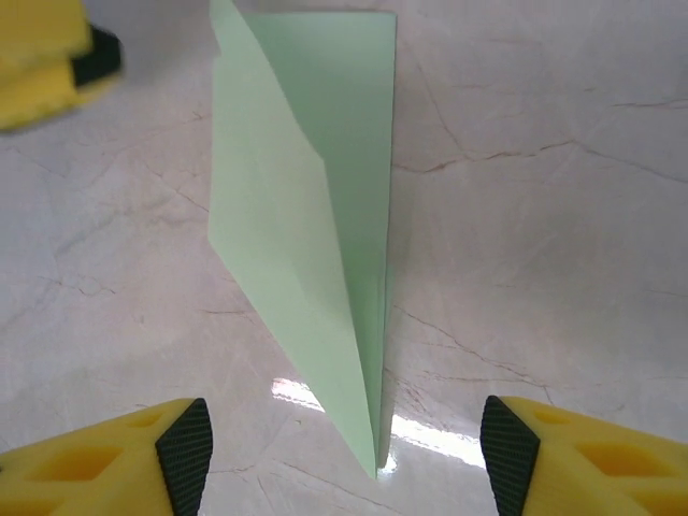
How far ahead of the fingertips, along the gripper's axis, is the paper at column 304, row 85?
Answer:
The paper at column 304, row 85: 13.5 cm.
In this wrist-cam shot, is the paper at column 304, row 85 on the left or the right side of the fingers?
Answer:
Left, I think.
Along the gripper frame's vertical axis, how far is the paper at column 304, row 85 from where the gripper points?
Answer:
Go 5.9 cm up.
